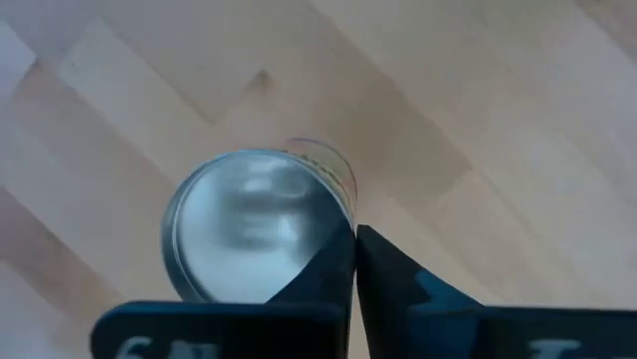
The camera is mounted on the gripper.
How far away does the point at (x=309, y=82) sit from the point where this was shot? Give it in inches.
7.1 in
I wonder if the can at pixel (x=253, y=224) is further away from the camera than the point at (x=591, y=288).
no
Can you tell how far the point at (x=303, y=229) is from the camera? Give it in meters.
0.119 m
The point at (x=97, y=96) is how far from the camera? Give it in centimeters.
19.5 cm
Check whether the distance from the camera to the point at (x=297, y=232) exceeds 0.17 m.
no
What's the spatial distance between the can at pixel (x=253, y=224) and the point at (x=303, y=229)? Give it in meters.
0.019 m
